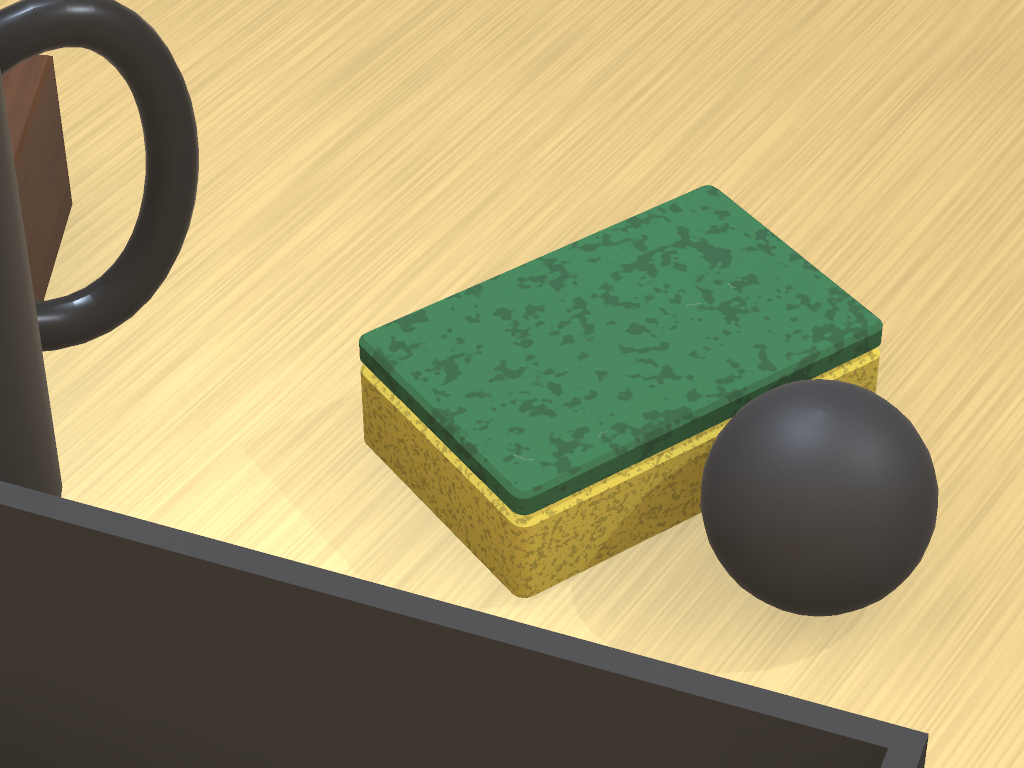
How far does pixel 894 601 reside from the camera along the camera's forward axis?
0.527 metres

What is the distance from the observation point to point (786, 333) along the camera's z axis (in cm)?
54.1

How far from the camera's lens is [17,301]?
0.505 m

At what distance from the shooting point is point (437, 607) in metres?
0.421

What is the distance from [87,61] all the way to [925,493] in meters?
0.250

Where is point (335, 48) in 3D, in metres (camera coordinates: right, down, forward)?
(-0.041, -0.078, 0.664)

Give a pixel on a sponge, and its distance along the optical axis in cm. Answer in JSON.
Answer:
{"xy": [600, 382], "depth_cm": 53.1}

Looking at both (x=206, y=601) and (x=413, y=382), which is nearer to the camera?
(x=206, y=601)

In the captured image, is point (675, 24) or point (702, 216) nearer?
point (702, 216)

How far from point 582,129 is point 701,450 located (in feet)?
0.427

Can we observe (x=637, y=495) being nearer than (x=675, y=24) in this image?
Yes

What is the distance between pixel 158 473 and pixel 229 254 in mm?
69

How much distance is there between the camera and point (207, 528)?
54.2 cm

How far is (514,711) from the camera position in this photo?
1.393ft

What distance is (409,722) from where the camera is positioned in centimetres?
43.5

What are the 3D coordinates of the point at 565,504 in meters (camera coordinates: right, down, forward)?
(0.010, 0.022, 0.517)

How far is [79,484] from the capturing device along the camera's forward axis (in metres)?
0.552

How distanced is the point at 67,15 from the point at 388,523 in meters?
0.114
